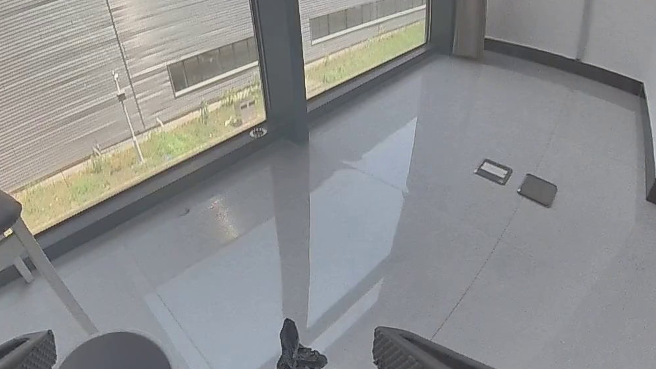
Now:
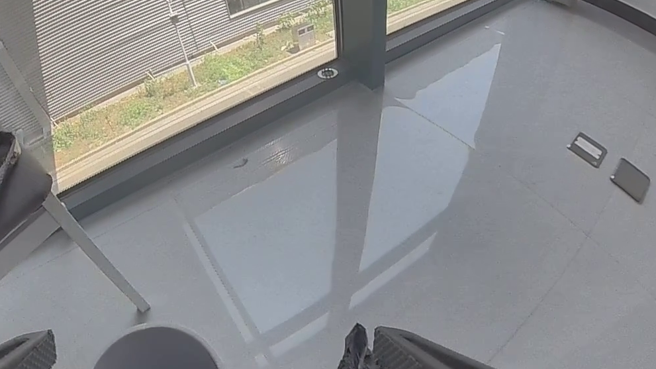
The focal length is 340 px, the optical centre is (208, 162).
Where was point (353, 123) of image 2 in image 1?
[285, 173]
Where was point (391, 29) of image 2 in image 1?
[314, 91]
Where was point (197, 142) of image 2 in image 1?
[144, 195]
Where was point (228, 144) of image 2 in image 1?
[172, 197]
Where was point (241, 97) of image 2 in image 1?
[183, 155]
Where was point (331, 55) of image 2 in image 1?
[262, 116]
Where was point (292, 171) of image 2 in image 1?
[229, 216]
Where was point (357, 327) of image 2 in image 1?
[287, 321]
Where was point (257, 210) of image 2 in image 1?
[200, 250]
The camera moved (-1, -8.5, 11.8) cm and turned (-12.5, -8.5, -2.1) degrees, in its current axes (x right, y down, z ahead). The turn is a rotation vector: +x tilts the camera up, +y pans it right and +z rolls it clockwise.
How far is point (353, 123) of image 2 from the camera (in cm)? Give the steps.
Same point in image 1: (285, 173)
Lens distortion: too large to triangulate
Estimated depth ≈ 103.3 cm
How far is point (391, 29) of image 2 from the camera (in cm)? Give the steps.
Same point in image 1: (314, 91)
Lens distortion: too large to triangulate
Estimated depth ≈ 123.6 cm
